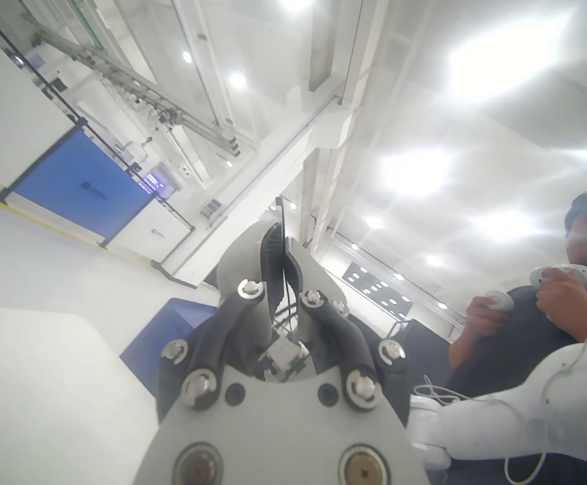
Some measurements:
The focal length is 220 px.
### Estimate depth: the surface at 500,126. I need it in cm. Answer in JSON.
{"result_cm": 297.6}

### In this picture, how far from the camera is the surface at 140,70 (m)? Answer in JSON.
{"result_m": 4.386}

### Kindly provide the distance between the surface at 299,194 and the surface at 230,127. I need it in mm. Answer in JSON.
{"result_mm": 2805}

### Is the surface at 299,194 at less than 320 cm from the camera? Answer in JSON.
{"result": false}

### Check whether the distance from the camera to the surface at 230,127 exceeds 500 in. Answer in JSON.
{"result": false}

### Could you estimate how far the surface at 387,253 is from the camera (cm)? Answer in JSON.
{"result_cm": 673.6}

